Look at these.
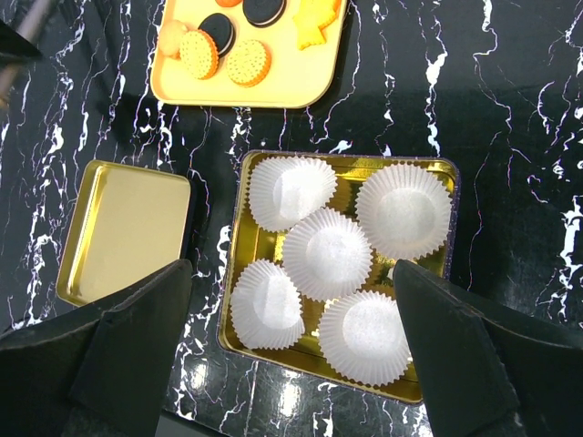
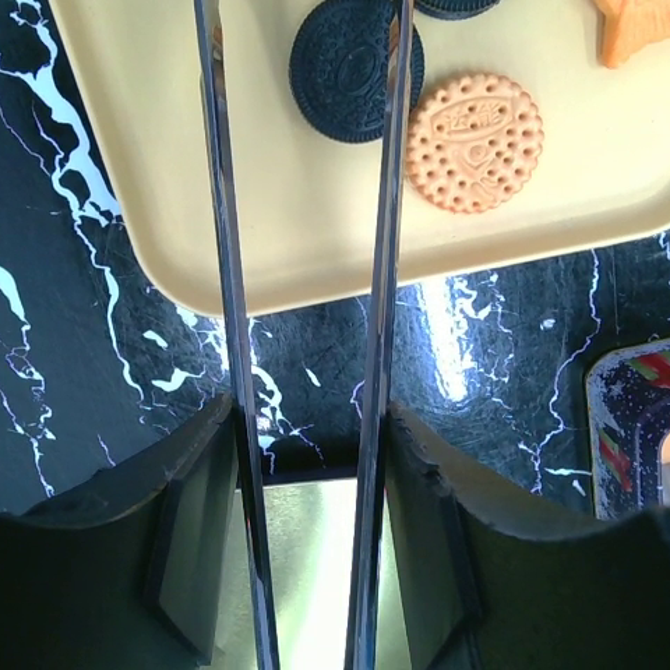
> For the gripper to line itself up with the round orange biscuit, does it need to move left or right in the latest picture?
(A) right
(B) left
(A) right
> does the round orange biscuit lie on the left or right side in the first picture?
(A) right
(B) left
(B) left
